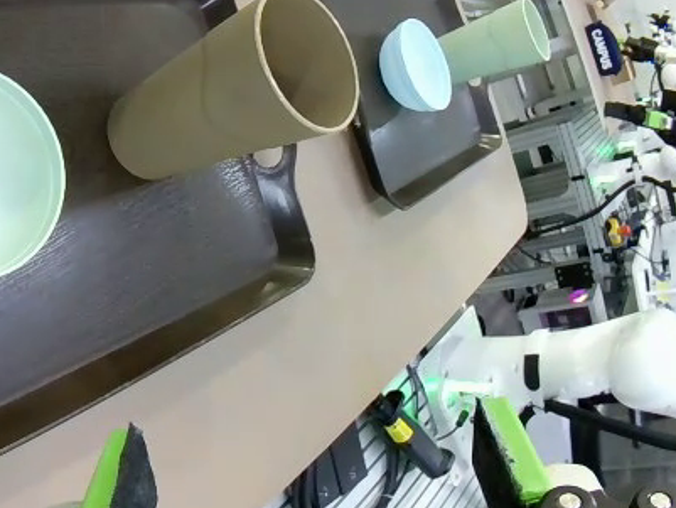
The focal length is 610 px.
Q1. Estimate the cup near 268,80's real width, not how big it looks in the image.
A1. 7.6 centimeters

